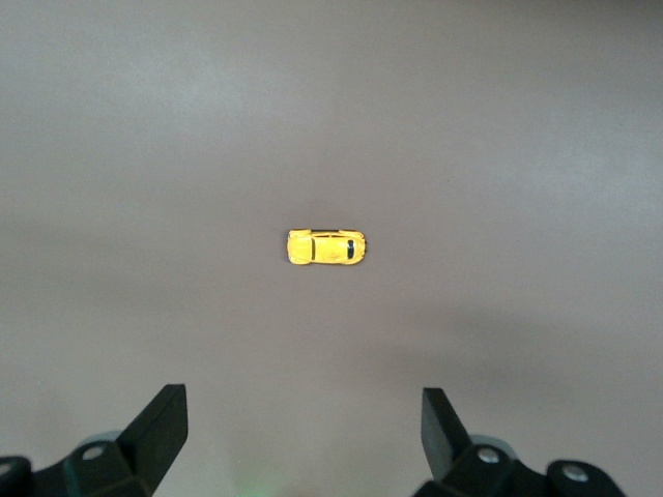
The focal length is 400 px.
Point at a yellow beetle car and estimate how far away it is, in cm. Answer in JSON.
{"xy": [309, 245], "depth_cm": 53.6}
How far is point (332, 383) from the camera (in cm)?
60.5
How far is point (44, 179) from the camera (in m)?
0.571
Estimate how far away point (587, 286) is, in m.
0.564
